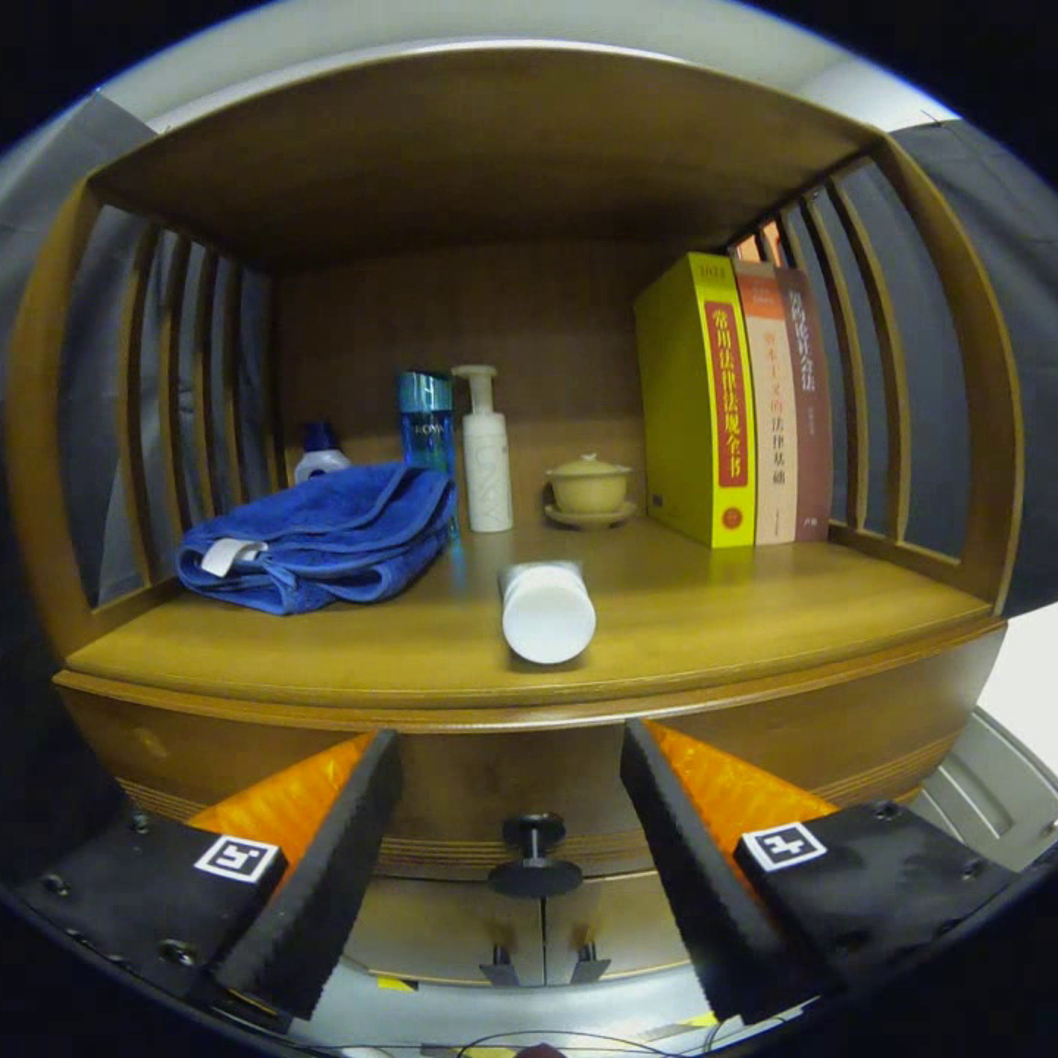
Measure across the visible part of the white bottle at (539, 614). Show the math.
Actual size: about 3.6 cm
Edges: (501, 614), (595, 614)
Size in pixels = 595 - 501 = 94 px
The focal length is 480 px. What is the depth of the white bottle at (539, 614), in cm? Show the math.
Depth = focal length * actual size / size in pixels = 480 * 3.6 / 94 = 18.4 cm
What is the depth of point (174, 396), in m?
0.297
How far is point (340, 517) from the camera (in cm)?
28.3
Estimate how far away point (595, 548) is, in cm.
37.1
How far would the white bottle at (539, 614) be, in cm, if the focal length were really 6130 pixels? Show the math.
Depth = focal length * actual size / size in pixels = 6130 * 3.6 / 94 = 234.8 cm
